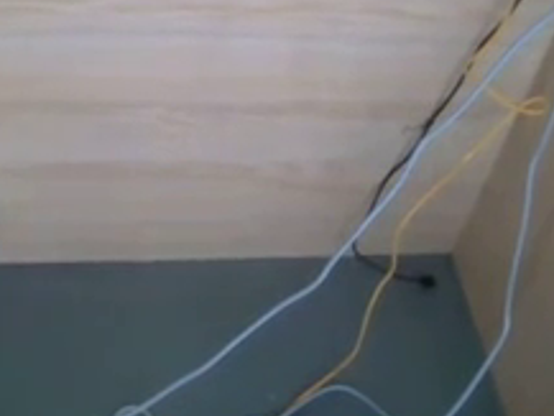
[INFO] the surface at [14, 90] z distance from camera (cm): 100.0
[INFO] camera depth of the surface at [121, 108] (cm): 105.1
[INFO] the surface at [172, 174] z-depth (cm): 115.4
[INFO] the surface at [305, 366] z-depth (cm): 123.1
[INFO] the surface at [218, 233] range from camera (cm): 126.4
